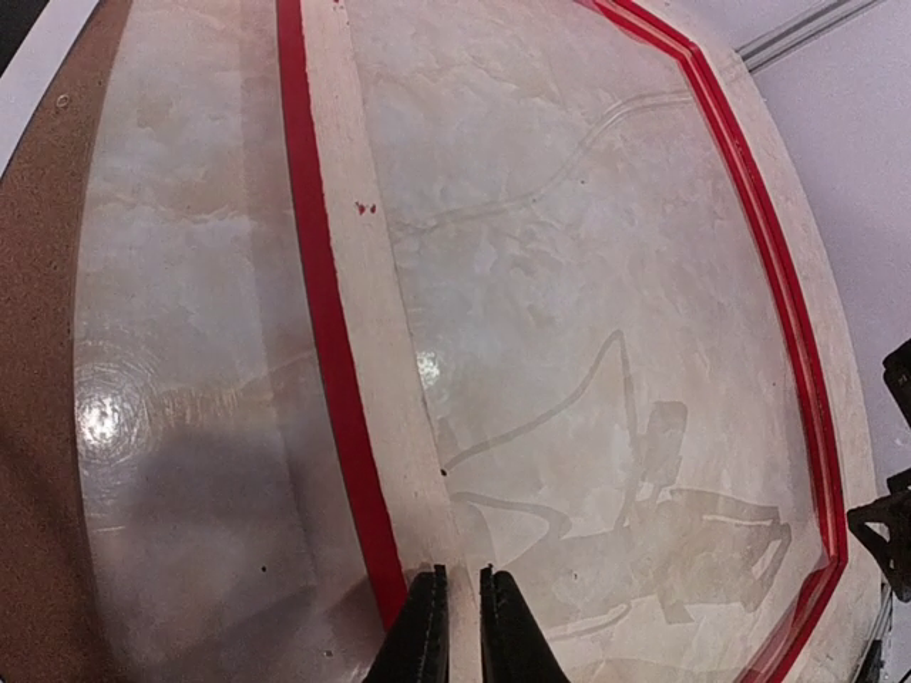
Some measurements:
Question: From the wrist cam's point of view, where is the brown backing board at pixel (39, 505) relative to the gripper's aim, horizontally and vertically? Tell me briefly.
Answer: I'd say 8.6 cm to the left and 2.5 cm up.

